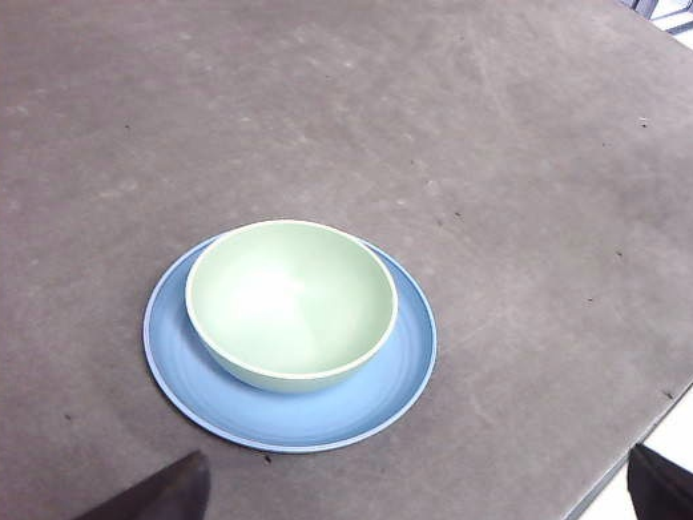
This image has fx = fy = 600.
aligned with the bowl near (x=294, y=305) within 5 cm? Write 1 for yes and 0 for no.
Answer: 0
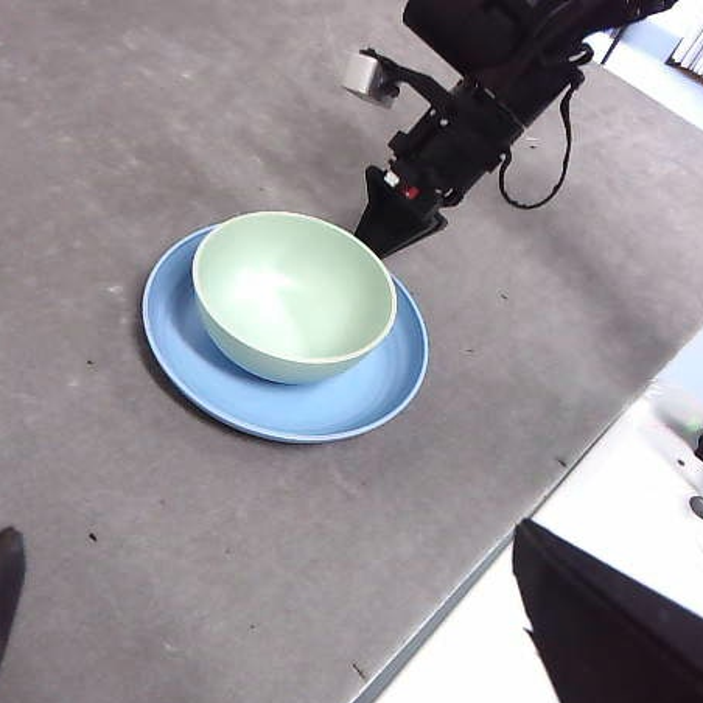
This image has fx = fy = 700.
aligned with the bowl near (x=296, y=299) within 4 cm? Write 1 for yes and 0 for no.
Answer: 0
